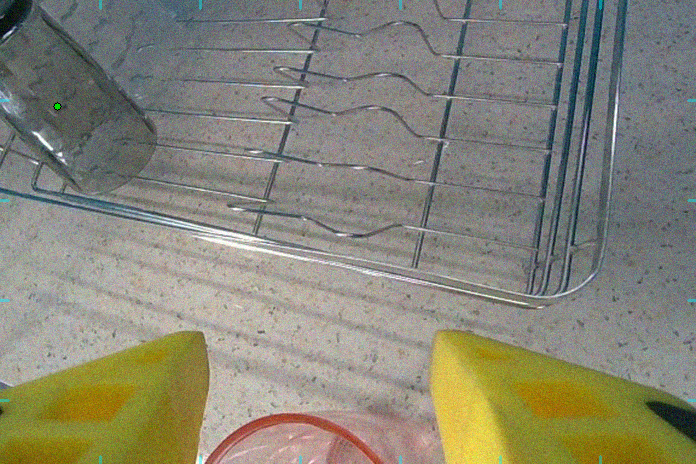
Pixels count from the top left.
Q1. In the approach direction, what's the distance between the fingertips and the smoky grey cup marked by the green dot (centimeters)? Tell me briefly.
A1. About 21.8 cm along the axis.

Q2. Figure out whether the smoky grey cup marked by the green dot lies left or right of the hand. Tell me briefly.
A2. Left for the smoky grey cup marked by the green dot.

